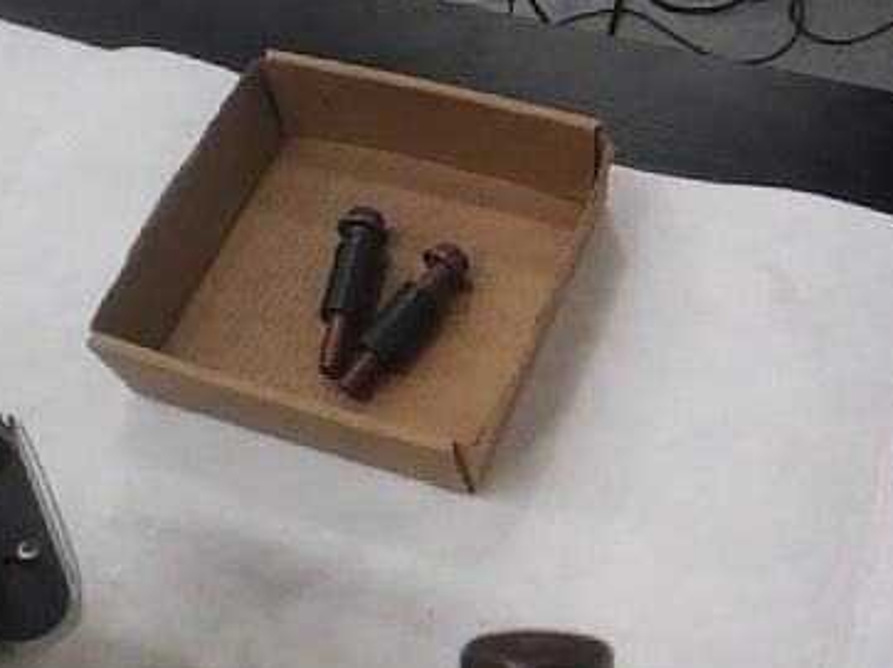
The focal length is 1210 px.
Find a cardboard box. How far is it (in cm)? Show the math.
Pixel: (208, 321)
Opposite edges: (293, 440), (403, 77)
Size in pixels = sqrt((403 - 293)^2 + (440 - 77)^2) = 379 px
Actual size: about 15.8 cm
Distance = focal length * actual size / size in pixels = 1210 * 15.8 / 379 = 50.4 cm
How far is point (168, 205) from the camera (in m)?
0.48
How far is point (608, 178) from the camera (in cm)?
51.6
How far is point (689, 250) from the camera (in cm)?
49.5
